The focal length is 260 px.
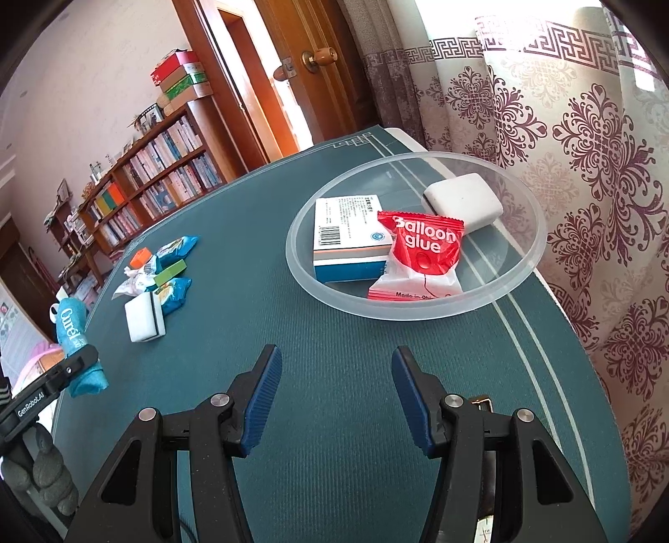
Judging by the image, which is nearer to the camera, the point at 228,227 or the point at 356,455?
the point at 356,455

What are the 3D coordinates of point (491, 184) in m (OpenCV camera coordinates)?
(0.160, -0.101, 0.215)

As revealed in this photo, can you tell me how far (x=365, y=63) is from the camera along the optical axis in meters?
0.648

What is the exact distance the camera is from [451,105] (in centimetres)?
41.9

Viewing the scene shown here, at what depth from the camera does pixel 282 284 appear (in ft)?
0.792

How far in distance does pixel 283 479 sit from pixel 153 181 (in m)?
1.732

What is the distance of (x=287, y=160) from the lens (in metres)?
0.518

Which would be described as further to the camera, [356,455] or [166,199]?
[166,199]

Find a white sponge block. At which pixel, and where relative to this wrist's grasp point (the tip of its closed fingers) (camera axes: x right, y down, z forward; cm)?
(461,203), offset (10.1, -10.1, 5.4)

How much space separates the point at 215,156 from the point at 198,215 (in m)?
0.865

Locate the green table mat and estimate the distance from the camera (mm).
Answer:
(292, 355), 183 mm

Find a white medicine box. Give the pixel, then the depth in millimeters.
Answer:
(348,236), 206 millimeters

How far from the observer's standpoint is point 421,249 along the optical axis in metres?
0.160

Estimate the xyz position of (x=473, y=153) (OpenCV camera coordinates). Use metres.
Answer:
(0.317, -0.296, 0.475)

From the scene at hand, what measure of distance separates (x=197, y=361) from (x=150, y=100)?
169.3 centimetres

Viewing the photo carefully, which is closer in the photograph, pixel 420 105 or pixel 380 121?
pixel 420 105

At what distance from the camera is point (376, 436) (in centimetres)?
12.6

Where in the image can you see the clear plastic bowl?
[417, 311]

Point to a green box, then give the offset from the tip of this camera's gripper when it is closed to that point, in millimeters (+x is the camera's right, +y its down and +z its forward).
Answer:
(169, 272), offset (-216, -51, 155)

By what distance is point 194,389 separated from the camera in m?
0.187

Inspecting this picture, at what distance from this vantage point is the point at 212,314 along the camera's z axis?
24.6 centimetres

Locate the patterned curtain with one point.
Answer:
(585, 125)

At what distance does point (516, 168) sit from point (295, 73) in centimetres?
53.6
